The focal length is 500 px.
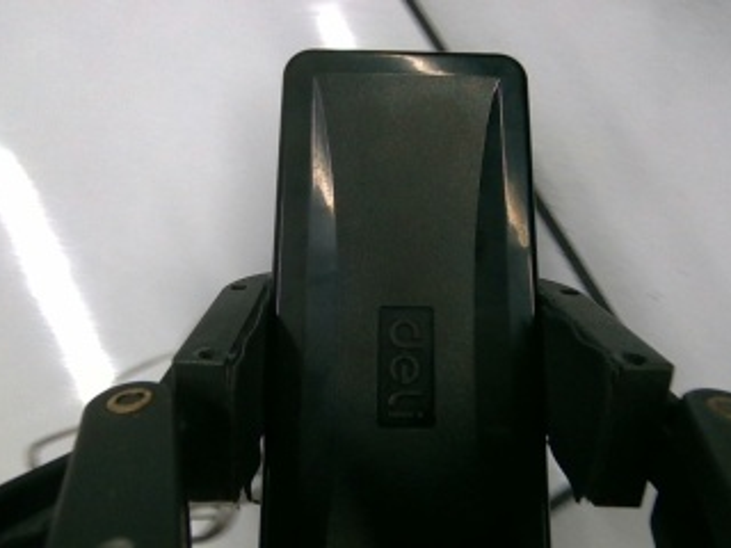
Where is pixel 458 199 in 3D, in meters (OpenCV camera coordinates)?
(0.015, -0.012, 0.083)

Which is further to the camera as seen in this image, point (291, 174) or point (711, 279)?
point (711, 279)

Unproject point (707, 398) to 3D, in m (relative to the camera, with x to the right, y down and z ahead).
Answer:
(0.043, 0.016, 0.064)

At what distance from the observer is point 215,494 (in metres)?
0.066

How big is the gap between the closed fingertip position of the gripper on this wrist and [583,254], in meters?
0.057

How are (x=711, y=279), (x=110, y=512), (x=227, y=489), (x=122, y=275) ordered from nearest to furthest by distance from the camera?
(x=110, y=512) < (x=227, y=489) < (x=122, y=275) < (x=711, y=279)

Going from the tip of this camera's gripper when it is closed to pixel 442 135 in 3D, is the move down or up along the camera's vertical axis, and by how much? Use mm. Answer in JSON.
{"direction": "up", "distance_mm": 30}

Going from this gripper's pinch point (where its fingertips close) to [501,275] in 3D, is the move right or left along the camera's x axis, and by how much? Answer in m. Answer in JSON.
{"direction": "right", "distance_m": 0.017}

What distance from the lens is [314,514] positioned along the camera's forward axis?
73 millimetres

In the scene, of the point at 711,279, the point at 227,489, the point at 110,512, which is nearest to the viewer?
the point at 110,512

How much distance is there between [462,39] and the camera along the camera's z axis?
0.141m

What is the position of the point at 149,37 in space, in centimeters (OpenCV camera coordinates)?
(-5.7, -6.2, 12.7)

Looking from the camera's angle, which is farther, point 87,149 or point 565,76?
point 565,76

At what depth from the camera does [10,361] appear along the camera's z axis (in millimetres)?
109

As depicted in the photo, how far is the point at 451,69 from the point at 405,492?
69 mm

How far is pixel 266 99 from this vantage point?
0.127m

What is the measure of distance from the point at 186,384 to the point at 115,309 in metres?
0.063

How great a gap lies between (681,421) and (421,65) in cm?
6.6

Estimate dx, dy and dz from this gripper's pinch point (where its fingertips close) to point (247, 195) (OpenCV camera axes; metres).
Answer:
(-0.034, -0.026, 0.009)

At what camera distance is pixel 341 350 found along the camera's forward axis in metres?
0.077

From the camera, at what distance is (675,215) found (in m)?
0.137

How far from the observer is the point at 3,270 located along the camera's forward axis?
0.369 feet

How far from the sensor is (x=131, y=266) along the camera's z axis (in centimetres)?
11.6

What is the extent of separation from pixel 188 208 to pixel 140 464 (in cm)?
8.1

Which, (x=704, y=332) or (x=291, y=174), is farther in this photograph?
(x=704, y=332)

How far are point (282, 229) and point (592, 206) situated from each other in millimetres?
92
